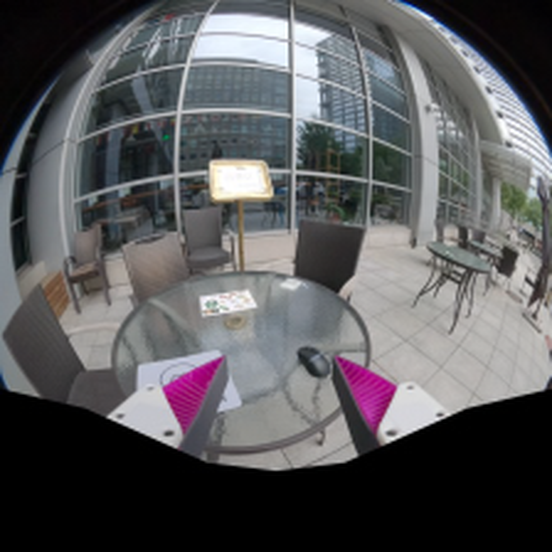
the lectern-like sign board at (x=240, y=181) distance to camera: 4 ft
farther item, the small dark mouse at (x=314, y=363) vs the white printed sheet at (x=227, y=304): the white printed sheet
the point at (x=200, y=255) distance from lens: 8 ft
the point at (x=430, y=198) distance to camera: 14 ft
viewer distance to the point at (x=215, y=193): 4 ft
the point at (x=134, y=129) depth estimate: 7 ft
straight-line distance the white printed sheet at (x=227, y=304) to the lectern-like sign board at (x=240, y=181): 3 ft
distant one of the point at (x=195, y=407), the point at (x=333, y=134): the point at (x=333, y=134)
